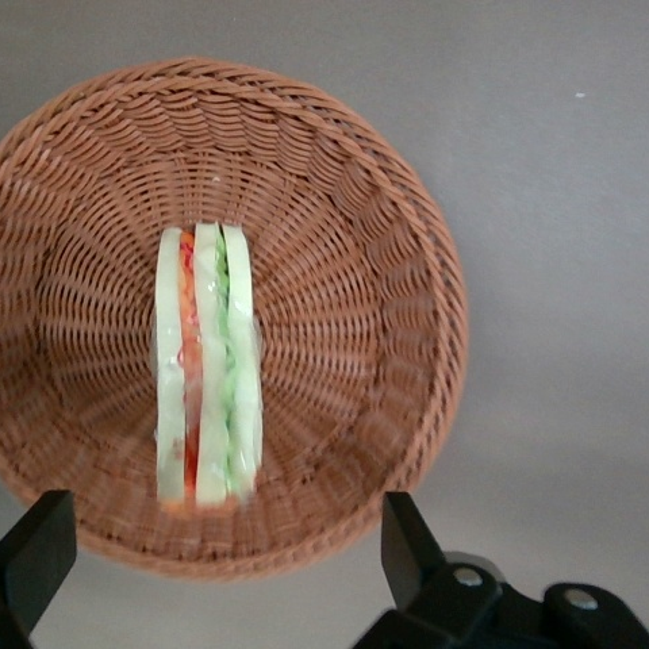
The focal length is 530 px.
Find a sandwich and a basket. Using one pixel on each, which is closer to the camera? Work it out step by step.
Sandwich: pixel (207, 365), depth: about 24.0 cm
Basket: pixel (12, 218), depth: about 29.0 cm
Depths: 24.0 < 29.0
Closer to the camera: sandwich
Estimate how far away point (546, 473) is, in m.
0.349
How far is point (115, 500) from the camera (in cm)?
33.4
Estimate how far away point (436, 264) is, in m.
0.262
